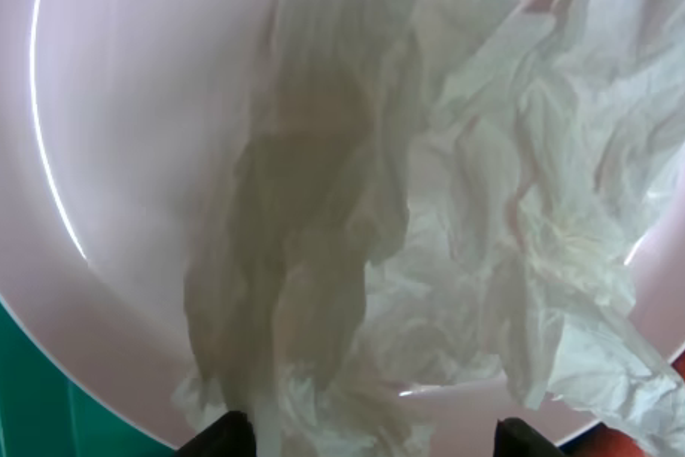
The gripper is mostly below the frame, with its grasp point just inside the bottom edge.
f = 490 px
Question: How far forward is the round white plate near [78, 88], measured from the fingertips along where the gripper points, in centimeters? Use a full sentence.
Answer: The axial distance from the jaws to the round white plate near [78, 88] is 5.2 cm.

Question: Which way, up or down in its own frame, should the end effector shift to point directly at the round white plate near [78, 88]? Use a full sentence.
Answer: To aim directly at the round white plate near [78, 88], the end effector must shift, in its own frame, up.

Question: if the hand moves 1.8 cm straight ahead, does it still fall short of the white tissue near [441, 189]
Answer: Yes.

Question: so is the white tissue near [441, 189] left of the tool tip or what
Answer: No.

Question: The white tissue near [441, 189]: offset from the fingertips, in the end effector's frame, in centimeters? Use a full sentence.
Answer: In the tool frame, the offset from the fingertips to the white tissue near [441, 189] is 1.6 cm right, 3.9 cm up and 3.6 cm forward.

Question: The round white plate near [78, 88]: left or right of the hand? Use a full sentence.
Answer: The round white plate near [78, 88] lies to the gripper's left.

